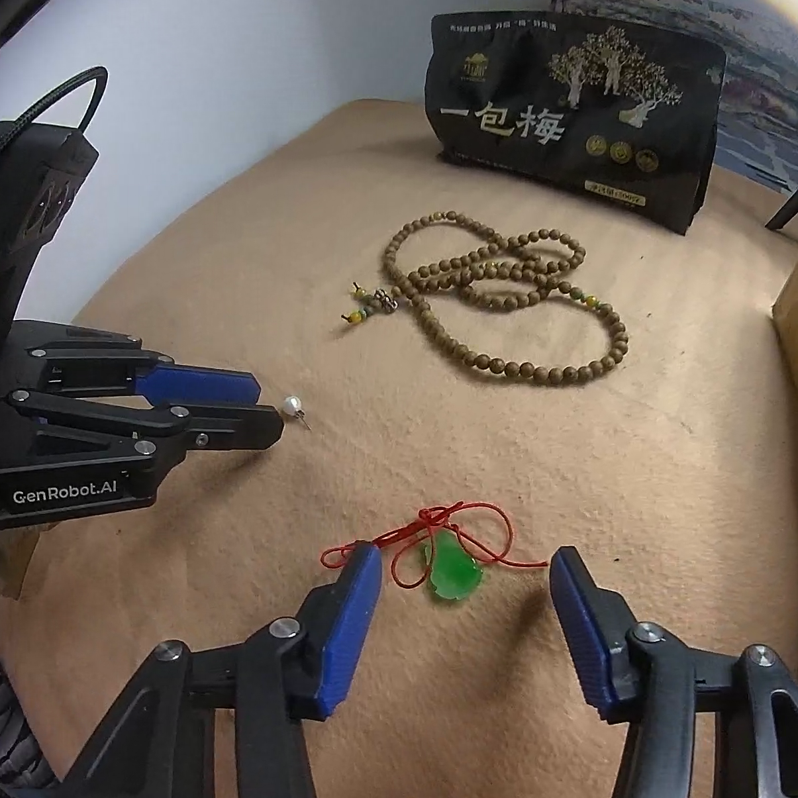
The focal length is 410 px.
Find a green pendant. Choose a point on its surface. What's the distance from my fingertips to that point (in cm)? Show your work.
Where the fingertips would meet: at (464, 556), depth ~ 12.9 cm
Green pendant: at (455, 577), depth ~ 13.2 cm
Forward = object depth - fingertip depth = 13.2 - 12.9 = 0.3 cm
Right of the fingertips ~ -0.3 cm
Down from the fingertips ~ 0.9 cm
Straight-line distance = sqrt(forward**2 + right**2 + down**2) = sqrt(0.3**2 + (-0.3)**2 + 0.9**2) = 1.0 cm
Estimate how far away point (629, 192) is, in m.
0.230
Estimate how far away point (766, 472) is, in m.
0.140
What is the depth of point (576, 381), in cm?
17.1
